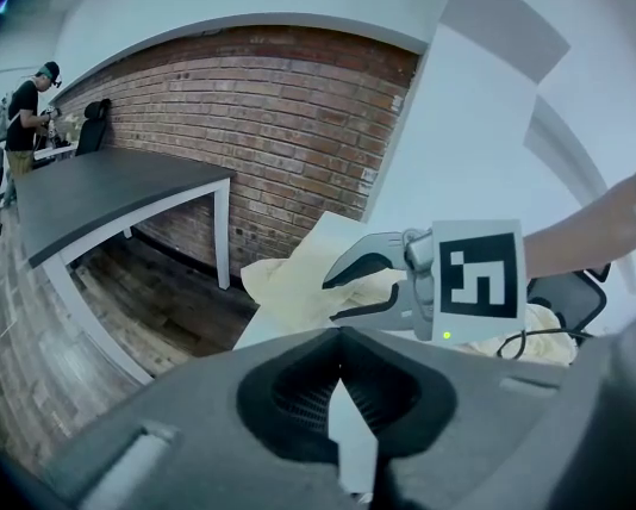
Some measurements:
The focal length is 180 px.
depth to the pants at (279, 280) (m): 0.27
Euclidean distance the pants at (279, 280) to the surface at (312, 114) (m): 0.68
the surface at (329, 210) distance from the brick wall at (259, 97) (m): 0.59
